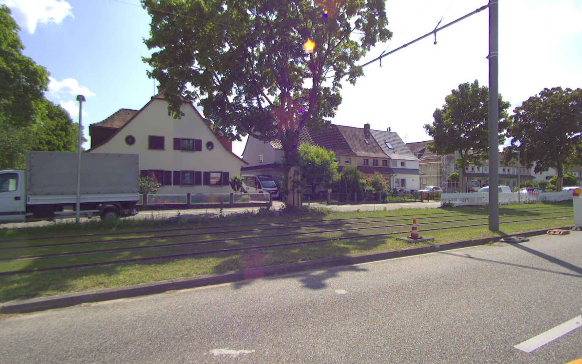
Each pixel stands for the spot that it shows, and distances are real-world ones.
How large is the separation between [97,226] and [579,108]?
4431 cm

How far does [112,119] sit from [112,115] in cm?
40

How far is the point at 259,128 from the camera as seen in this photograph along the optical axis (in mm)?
17190

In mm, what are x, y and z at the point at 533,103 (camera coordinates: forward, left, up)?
(34239, -25307, 7904)

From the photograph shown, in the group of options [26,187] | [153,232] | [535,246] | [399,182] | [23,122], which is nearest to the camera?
[535,246]

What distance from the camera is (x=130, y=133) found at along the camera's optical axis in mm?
25829

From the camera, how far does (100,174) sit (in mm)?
12744

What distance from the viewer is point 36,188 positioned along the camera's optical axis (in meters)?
11.6

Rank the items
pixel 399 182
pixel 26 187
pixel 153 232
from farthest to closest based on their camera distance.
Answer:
pixel 399 182, pixel 26 187, pixel 153 232

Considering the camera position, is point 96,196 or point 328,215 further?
point 328,215

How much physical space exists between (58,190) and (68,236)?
147 inches

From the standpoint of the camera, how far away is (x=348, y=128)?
48.9 metres

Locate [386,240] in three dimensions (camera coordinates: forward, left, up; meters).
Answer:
(8.40, -2.46, -1.46)

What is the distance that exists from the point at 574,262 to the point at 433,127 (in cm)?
2253

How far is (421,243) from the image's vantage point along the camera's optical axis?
8047 millimetres

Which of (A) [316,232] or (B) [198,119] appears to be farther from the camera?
(B) [198,119]

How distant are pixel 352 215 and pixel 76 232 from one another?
11.4 metres

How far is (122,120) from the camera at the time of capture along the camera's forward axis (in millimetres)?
25364

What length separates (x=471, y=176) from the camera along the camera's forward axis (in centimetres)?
5915

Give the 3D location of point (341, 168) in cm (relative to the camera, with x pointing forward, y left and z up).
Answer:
(3488, -546, 136)

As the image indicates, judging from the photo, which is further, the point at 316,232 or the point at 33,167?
the point at 33,167

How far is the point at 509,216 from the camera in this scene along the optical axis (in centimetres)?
1579

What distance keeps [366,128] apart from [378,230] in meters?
42.2
